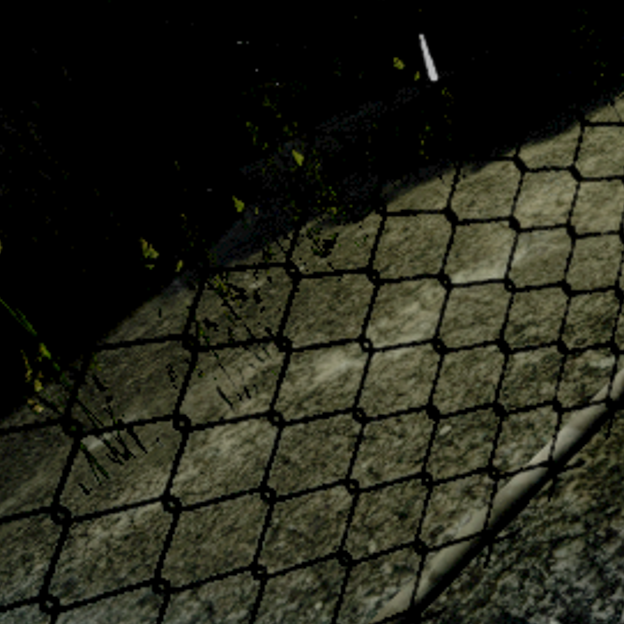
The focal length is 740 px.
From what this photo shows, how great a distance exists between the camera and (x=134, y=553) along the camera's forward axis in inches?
79.0

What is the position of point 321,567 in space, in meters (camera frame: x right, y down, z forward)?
(0.03, 0.47, 1.46)

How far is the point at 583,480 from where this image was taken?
120cm

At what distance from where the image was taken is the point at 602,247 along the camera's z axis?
77.0 inches

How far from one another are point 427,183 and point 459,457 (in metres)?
2.79

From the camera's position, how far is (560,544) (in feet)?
3.66

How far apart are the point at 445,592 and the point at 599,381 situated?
52 cm

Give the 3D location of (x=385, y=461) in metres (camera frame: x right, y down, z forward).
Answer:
(0.17, 0.32, 1.66)

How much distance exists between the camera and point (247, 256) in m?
5.06

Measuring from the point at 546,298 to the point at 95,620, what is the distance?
126cm

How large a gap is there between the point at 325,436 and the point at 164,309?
3.12m

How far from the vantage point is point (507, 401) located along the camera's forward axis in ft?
5.12

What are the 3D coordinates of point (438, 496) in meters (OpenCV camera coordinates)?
(0.25, 0.34, 1.42)

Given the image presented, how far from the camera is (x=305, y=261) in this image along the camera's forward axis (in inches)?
156

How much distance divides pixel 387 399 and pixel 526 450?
58cm

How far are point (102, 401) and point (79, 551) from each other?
4.74 ft

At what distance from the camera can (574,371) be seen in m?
1.50

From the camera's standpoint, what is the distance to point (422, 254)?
114 inches
